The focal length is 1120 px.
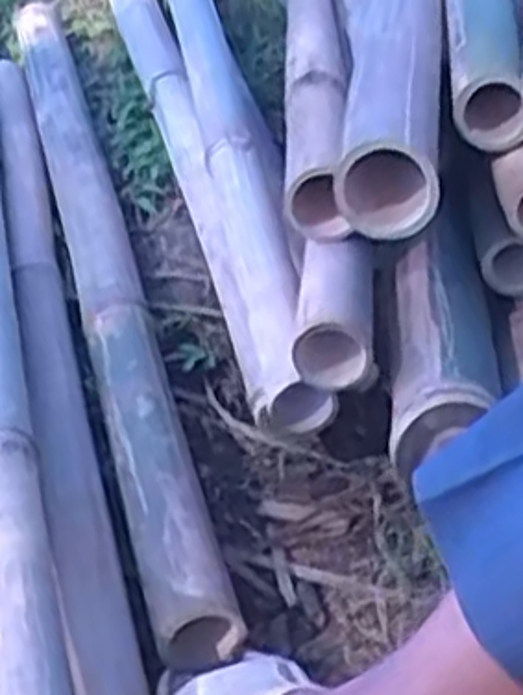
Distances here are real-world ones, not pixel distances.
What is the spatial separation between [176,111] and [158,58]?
146 millimetres

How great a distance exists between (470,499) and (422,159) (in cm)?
22.2

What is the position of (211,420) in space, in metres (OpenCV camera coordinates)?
(-0.047, 0.069, 1.057)

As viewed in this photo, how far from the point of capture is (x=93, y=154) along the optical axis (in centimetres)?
130.3

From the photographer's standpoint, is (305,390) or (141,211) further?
(141,211)

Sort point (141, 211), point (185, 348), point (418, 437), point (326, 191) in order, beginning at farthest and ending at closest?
point (141, 211) > point (185, 348) > point (326, 191) > point (418, 437)

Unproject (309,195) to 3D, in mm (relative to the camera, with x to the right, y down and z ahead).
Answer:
(35, -108, 805)

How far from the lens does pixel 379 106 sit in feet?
2.46

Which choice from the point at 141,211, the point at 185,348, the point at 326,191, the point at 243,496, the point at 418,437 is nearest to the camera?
the point at 418,437

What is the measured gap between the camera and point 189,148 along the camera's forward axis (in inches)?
47.42

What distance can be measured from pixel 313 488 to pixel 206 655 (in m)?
0.22

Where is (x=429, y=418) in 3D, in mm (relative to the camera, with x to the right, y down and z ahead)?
(107, 45, 704)

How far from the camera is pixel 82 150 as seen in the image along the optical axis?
1319 mm

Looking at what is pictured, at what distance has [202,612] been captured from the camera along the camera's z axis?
803mm

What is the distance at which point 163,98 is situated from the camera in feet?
4.34

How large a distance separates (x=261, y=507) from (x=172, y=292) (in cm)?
29.4

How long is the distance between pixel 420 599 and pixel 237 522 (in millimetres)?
176

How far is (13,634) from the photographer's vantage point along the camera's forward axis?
0.70 metres

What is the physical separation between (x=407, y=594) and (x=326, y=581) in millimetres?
70

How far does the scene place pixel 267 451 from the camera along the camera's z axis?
1.02 m

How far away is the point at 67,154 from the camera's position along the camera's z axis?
4.348 feet

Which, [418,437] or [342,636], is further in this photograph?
[342,636]
